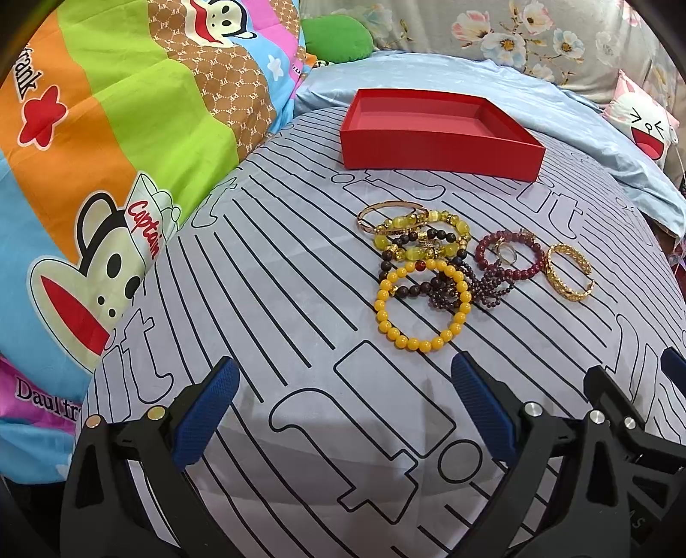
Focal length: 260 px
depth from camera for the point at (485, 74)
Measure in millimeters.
621 mm, roughly.
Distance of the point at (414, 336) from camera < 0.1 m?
no
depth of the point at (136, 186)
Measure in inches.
The camera is 9.1 in from the point at (136, 186).
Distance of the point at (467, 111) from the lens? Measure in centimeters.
Maybe 37.7 cm.
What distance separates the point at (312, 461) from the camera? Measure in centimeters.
Estimated at 11.6 cm.
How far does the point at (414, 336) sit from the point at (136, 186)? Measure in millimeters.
336 mm
